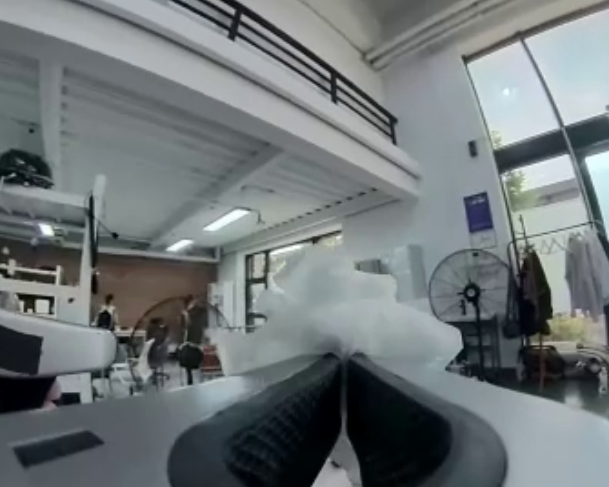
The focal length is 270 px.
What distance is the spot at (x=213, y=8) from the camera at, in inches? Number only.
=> 75.1
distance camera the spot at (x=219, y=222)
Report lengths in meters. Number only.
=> 3.992
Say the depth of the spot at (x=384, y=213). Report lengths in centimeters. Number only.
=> 381.5
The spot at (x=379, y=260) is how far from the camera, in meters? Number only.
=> 3.403
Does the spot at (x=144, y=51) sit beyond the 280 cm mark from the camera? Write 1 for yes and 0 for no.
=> 0
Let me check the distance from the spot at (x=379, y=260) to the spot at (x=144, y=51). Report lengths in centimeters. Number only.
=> 312.9
